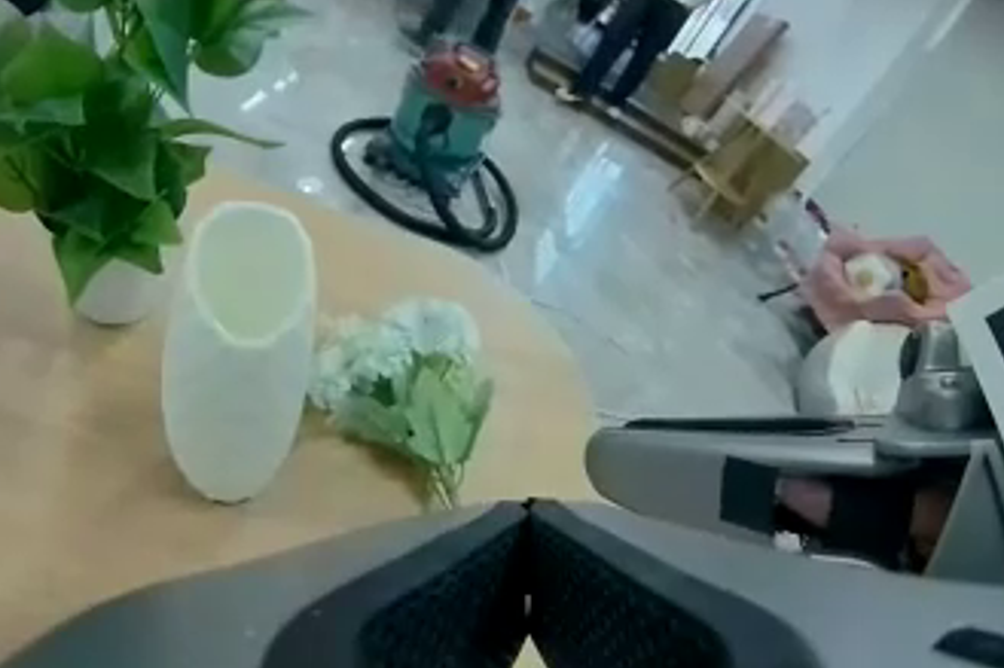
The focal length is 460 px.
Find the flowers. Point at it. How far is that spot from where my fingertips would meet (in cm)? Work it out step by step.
Where the fingertips would meet: pixel (561, 486), depth ≈ 11.0 cm
Flowers: pixel (404, 382), depth ≈ 31.4 cm
Forward = object depth - fingertip depth = 31.4 - 11.0 = 20.4 cm
Right of the fingertips ≈ -9.6 cm
Down from the fingertips ≈ 2.2 cm
Total distance = sqrt(forward^2 + right^2 + down^2) = sqrt(20.4^2 + (-9.6)^2 + 2.2^2) = 22.7 cm
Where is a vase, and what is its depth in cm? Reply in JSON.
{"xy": [242, 349], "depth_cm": 16.1}
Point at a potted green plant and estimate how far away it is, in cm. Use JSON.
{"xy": [120, 99], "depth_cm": 18.3}
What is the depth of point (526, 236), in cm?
162.8
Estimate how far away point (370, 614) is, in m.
0.061
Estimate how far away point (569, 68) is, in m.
3.420
